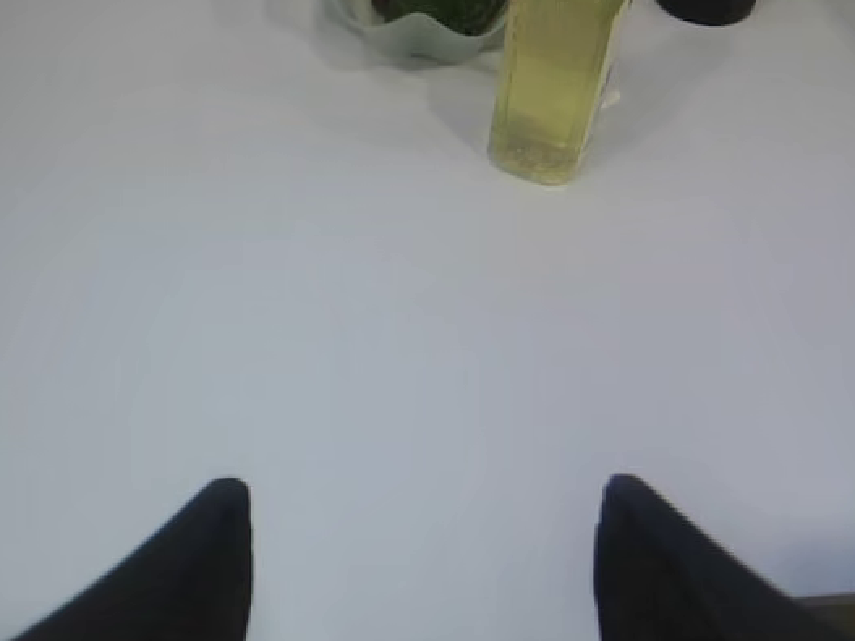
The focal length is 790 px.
The end effector points straight at the bottle at [569, 4] after shifting 7.7 cm right and 7.7 cm up.
The remaining forward travel before the fingers are even with the bottle at [569, 4] is 34.1 cm.
